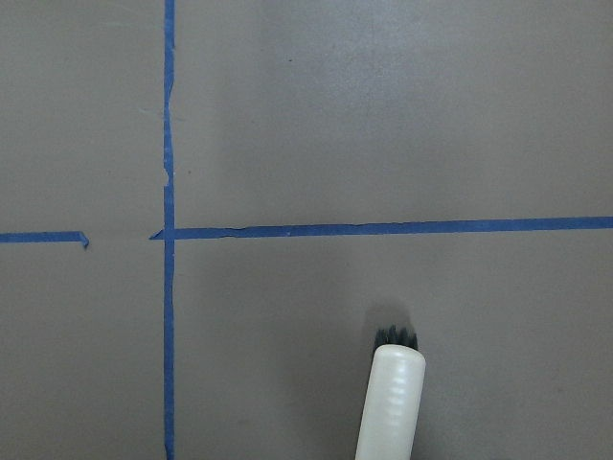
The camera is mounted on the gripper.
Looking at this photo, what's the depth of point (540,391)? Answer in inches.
That's 14.6 in.
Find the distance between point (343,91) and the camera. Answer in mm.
I'd say 399 mm.
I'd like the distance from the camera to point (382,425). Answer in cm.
Estimated at 32.9 cm.
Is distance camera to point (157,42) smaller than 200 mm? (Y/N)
N
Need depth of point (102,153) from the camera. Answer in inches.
About 16.7 in from the camera.
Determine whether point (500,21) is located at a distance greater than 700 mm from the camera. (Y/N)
N
